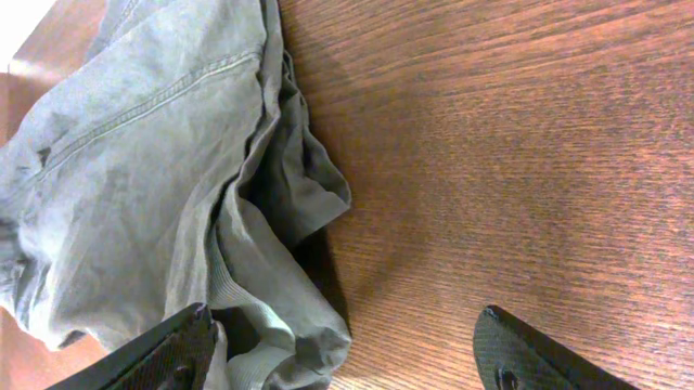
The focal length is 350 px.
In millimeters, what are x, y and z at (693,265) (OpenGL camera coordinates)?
(93, -19, -93)

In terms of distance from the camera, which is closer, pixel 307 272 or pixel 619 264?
pixel 619 264

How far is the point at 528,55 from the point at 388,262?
3.71 inches

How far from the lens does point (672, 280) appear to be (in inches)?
3.76

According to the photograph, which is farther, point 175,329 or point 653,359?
point 653,359

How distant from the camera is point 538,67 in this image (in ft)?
0.386

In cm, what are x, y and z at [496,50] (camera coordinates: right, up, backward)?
(5.5, 5.2, -12.6)

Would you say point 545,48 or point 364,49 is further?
point 364,49

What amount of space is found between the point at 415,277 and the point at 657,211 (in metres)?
0.080

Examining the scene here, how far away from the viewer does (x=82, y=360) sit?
0.401m

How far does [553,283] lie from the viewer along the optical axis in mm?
113

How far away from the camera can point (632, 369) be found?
100mm

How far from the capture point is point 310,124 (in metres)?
0.183

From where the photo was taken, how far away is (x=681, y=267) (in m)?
0.095

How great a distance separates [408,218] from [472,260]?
0.030 meters

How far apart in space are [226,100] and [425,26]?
12.7cm

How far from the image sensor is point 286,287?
0.519ft

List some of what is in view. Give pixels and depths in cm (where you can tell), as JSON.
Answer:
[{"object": "bench", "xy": [489, 163], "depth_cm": 12.7}, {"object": "shorts", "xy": [142, 185]}]
